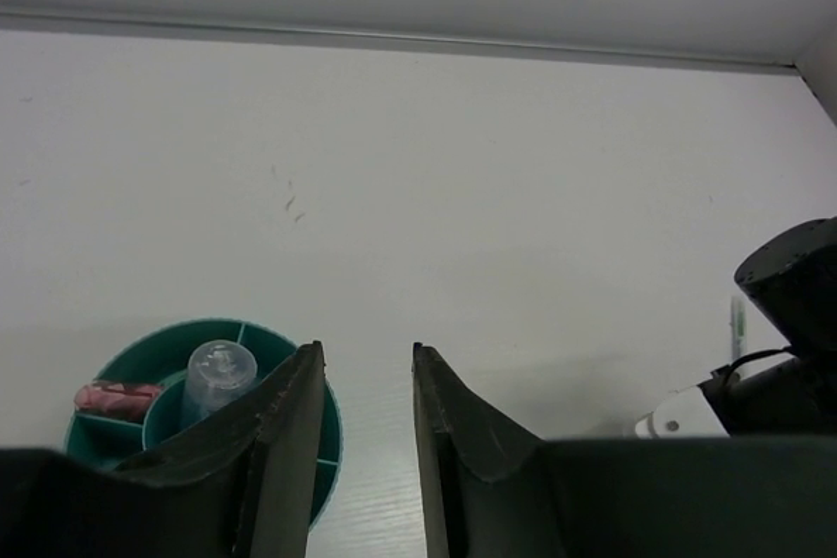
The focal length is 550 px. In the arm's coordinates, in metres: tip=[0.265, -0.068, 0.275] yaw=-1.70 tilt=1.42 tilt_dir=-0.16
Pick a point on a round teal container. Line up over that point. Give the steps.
Round teal container: at (99, 441)
Going straight down, the gripper lands at: (301, 518)
Gap right in the picture ≈ -0.121 m
Gap up in the picture ≈ 0.028 m
Picture right, in the arm's axes = (cos(yaw), sin(yaw)) = (cos(-1.70), sin(-1.70)) = (-0.129, -0.992)
Picture up, in the arm's axes = (-sin(yaw), cos(yaw)) = (0.992, -0.129)
Move = gap right × picture right + gap up × picture up = -0.121 × (-0.129, -0.992) + 0.028 × (0.992, -0.129) = (0.043, 0.116) m
Target = tip + move = (0.265, -0.068) + (0.043, 0.116) = (0.308, 0.048) m
Distance to move = √(0.043² + 0.116²) = 0.124 m
Lined up before moving (within 0.02 m)? 0.124 ≥ 0.02, so no
